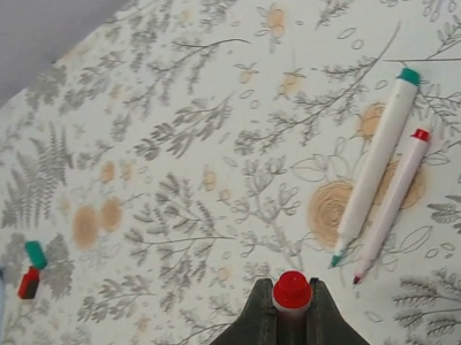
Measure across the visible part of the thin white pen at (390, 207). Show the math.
Real size ≈ 8.8 cm
Edge pixels: (357, 283), (424, 130)
Size in the image = √((424 − 357)² + (283 − 130)²) = 167 px
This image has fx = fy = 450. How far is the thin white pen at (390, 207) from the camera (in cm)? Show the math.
Depth = focal length × real size ÷ size in the image = 450 × 8.8 ÷ 167 = 23.7 cm
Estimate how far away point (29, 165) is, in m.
0.477
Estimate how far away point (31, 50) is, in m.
0.451
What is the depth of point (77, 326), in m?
0.408
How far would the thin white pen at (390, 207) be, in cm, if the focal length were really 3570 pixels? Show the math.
Depth = focal length × real size ÷ size in the image = 3570 × 8.8 ÷ 167 = 188.1 cm
